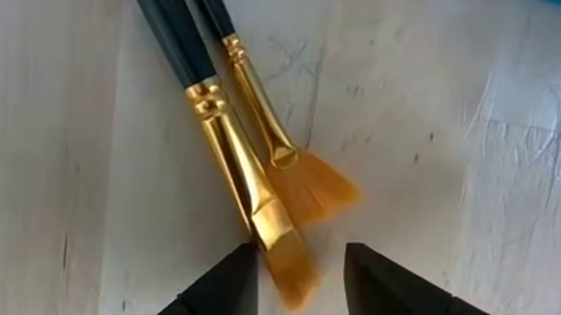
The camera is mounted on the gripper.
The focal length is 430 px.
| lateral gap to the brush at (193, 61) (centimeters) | left: 2.6 |
